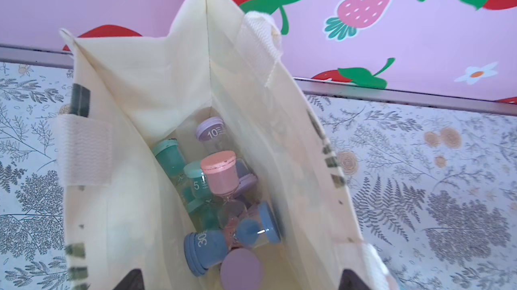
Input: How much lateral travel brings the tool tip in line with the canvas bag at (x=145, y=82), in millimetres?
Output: Around 78 mm to the left.
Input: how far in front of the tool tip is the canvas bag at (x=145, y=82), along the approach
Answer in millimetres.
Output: 143 mm from the fingertips.
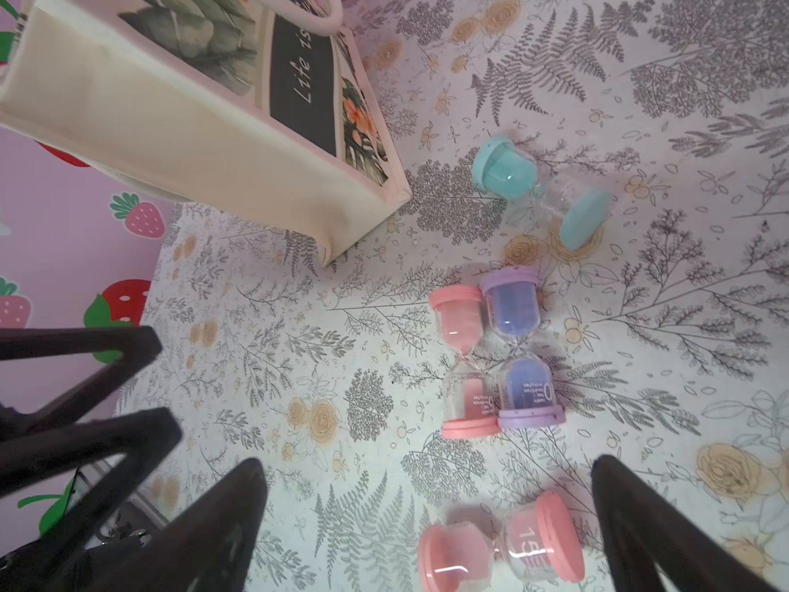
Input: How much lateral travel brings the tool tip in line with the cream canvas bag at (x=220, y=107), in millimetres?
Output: Around 140 mm to the left.
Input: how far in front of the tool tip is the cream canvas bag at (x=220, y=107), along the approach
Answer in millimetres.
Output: 186 mm from the fingertips.
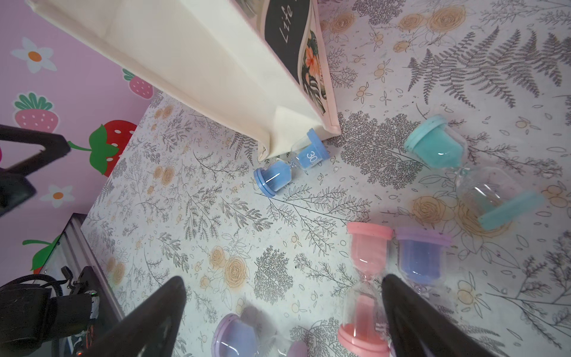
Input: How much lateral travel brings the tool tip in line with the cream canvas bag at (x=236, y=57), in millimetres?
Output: Around 45 mm to the left.
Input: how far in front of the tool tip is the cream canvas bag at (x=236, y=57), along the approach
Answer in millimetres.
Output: 157 mm from the fingertips.
